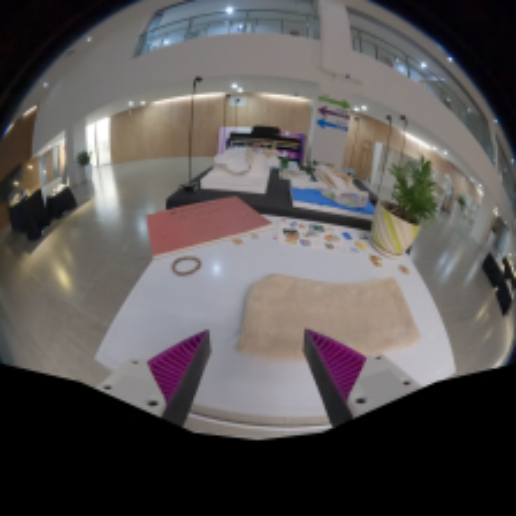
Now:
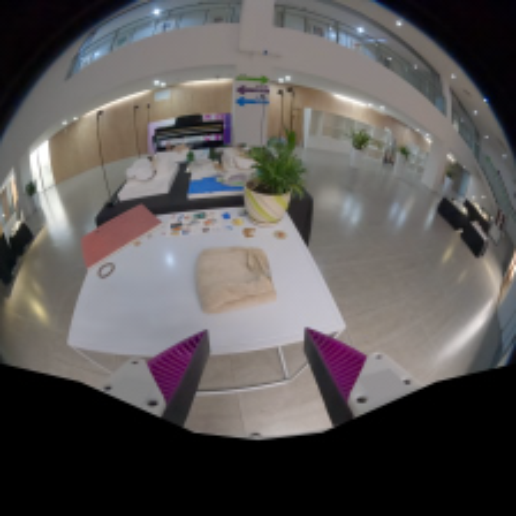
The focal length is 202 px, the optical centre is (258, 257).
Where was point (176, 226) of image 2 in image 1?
[290, 233]
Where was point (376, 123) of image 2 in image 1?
[439, 168]
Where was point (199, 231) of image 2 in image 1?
[321, 246]
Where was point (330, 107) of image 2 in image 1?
[398, 144]
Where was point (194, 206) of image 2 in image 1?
[300, 216]
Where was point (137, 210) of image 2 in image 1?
[231, 202]
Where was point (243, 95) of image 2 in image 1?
[323, 117]
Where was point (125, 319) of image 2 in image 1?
[222, 349]
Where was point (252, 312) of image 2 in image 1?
[398, 356]
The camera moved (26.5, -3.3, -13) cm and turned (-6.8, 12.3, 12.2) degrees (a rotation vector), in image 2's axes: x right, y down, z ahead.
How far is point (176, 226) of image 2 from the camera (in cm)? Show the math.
Same point in image 1: (290, 233)
Lens distortion: too large to triangulate
Estimated depth ~ 74.6 cm
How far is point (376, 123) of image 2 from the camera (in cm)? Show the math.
Same point in image 1: (439, 168)
Lens distortion: too large to triangulate
Estimated depth ~ 482.2 cm
